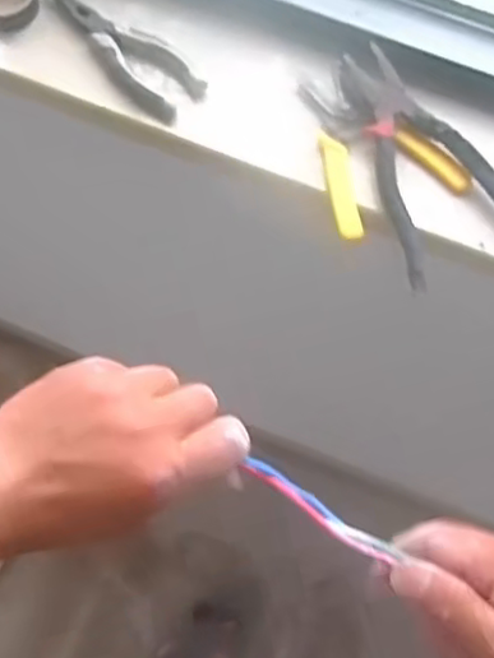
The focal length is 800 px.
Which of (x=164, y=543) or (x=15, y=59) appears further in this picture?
(x=164, y=543)

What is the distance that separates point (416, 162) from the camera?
2.042 feet

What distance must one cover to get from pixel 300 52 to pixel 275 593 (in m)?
0.940

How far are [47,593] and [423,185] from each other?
102.9 cm

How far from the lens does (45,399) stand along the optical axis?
38.4 centimetres

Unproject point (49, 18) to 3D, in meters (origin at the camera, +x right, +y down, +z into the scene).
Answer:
(-0.161, -0.253, 0.650)

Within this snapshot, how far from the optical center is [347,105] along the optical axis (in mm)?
633

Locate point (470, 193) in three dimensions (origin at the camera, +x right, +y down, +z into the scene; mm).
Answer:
(172, -104, 613)

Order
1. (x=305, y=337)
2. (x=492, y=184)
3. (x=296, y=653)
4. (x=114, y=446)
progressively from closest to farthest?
(x=114, y=446) → (x=492, y=184) → (x=296, y=653) → (x=305, y=337)

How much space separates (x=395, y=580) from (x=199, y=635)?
1.042 meters

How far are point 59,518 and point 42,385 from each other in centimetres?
6.4

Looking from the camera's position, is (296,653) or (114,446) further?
(296,653)

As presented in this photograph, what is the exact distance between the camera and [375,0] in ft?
2.091

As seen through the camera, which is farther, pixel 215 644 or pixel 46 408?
pixel 215 644

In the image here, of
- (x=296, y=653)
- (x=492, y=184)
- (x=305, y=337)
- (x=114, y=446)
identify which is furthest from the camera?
(x=305, y=337)

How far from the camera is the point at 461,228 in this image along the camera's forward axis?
0.625 m

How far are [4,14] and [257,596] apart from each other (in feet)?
3.294

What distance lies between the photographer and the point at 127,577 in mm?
1356

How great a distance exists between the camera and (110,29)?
638mm

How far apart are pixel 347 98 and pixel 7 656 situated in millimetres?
1110

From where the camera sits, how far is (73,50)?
64.4 cm

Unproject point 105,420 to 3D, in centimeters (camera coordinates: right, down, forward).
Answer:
(-6.6, 4.3, 37.6)

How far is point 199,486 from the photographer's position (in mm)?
379
